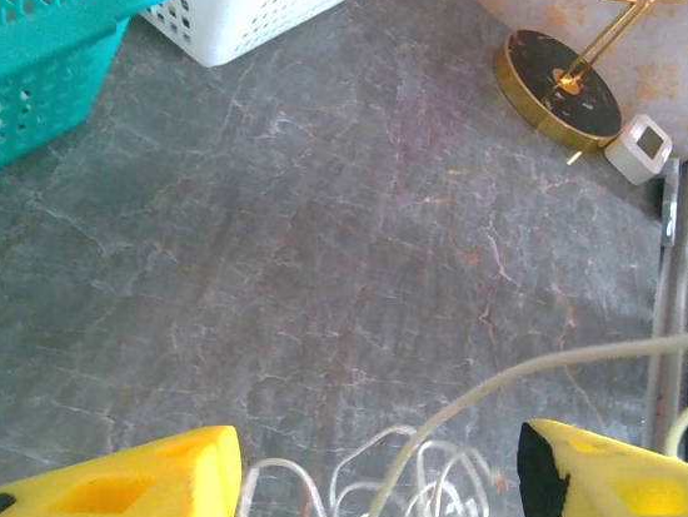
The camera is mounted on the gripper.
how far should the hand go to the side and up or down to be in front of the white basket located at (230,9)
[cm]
left by 8.3cm and up by 8.2cm

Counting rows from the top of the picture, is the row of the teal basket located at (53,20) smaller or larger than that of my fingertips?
smaller

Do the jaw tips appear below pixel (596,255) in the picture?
yes

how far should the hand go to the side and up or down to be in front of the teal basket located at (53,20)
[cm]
left by 11.2cm and up by 7.5cm

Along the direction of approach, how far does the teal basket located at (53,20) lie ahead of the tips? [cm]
11.7cm

